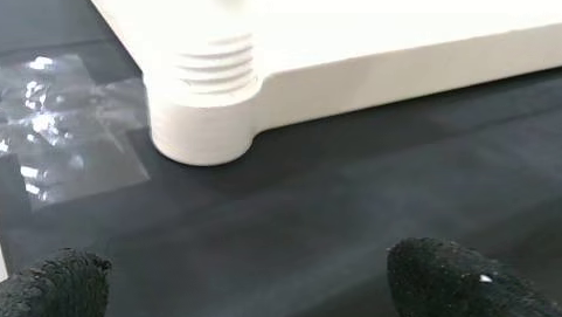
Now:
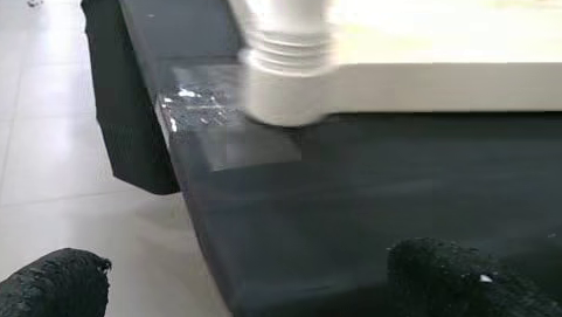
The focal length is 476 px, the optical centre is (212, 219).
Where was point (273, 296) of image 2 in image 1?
out of view
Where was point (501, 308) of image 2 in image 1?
on the gripper
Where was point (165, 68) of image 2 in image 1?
out of view
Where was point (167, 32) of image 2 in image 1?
out of view
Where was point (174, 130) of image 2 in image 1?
out of view
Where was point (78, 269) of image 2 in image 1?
on the gripper
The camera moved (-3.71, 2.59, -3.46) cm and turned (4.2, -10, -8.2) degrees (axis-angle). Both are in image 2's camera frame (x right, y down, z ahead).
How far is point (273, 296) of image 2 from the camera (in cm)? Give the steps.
Same point in image 1: out of view, so can't triangulate
Estimated depth ≈ 17.1 cm
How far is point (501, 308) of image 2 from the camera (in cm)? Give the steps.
Same point in image 1: it moves with the camera, so can't triangulate
Estimated depth ≈ 6.9 cm
